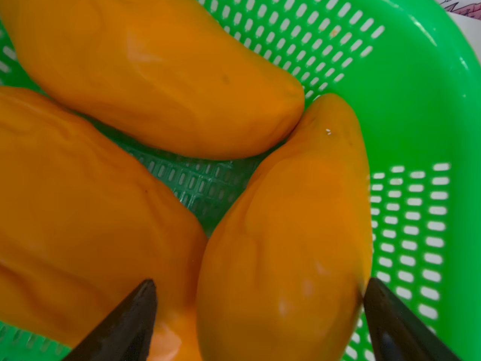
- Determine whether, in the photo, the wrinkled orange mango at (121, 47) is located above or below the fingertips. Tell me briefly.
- The wrinkled orange mango at (121, 47) appears above the fingertips in the photo.
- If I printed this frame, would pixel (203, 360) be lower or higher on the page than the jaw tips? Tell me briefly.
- In the frame, pixel (203, 360) appears lower than the jaw tips.
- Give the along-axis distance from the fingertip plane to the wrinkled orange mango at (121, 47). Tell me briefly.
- About 49 mm.
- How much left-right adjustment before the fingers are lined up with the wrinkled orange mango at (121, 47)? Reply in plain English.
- Roughly 58 mm to the left for the wrinkled orange mango at (121, 47).
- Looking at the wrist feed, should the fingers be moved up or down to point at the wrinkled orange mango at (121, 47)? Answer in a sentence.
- Nudge it up.
